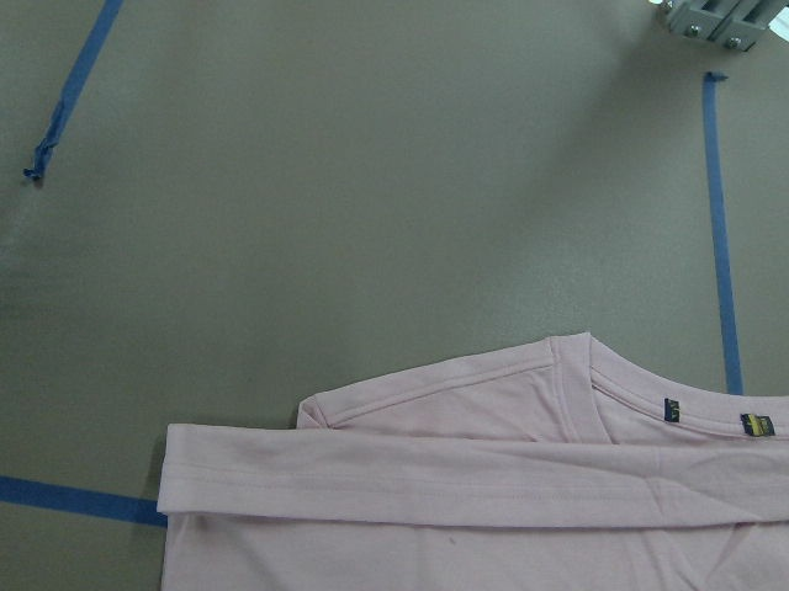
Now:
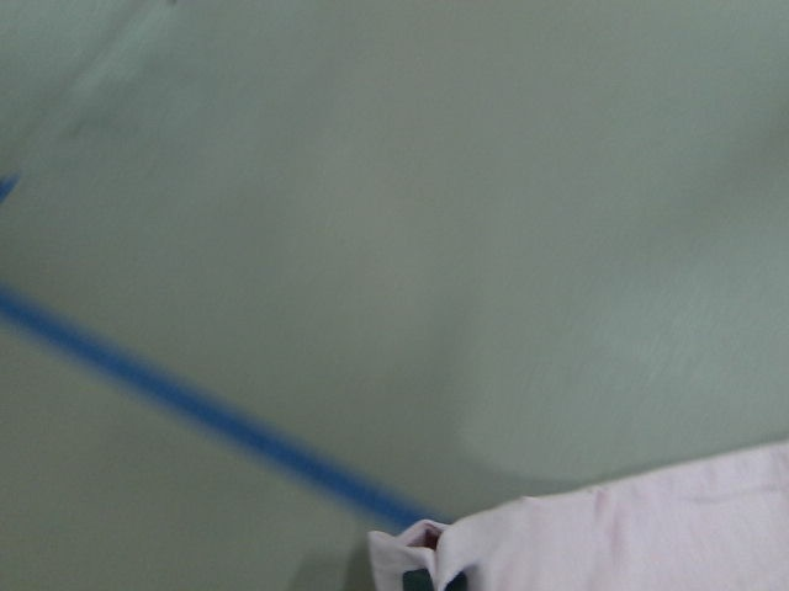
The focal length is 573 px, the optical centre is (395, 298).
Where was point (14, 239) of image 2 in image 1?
out of view
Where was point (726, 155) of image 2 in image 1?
[541, 156]
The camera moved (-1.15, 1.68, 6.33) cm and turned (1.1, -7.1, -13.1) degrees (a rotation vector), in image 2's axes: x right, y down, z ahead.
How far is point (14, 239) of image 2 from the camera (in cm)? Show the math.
In image 1: out of view, so can't triangulate
Depth ≈ 21.8 cm
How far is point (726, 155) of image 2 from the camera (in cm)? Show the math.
In image 1: (541, 156)
Lens distortion: small
Without the rotation = (541, 156) rotated by (-1.1, 7.1, 13.1) degrees = (647, 208)
Shift in x = 647 - 726 = -79 px
Pixels from centre = 647 - 395 = 252 px
Depth = (focal length × move right - pixels from centre × move ahead) / shift = (573 × (-1.15) - 252 × 6.33) / (-79) = (-658.95 - 1595.16) / (-79) = -2254.11 / (-79) = 28.5 cm
